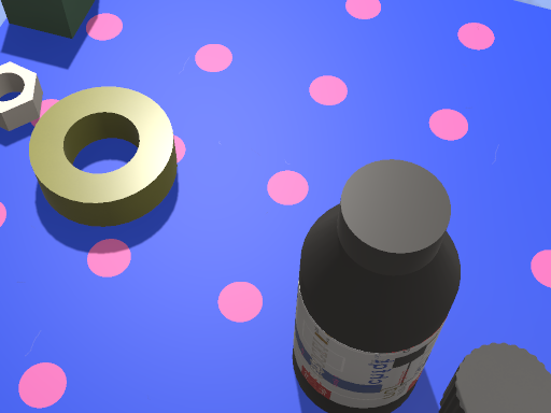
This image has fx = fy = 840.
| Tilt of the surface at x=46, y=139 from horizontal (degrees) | 0 deg |
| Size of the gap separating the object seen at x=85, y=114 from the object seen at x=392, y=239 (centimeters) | 8.2 centimeters |
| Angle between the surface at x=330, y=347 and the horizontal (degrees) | 90 deg |
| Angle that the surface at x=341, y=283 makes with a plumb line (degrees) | 27 deg |
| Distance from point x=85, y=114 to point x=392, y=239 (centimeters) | 18.5 centimeters |
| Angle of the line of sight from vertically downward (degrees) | 31 deg |
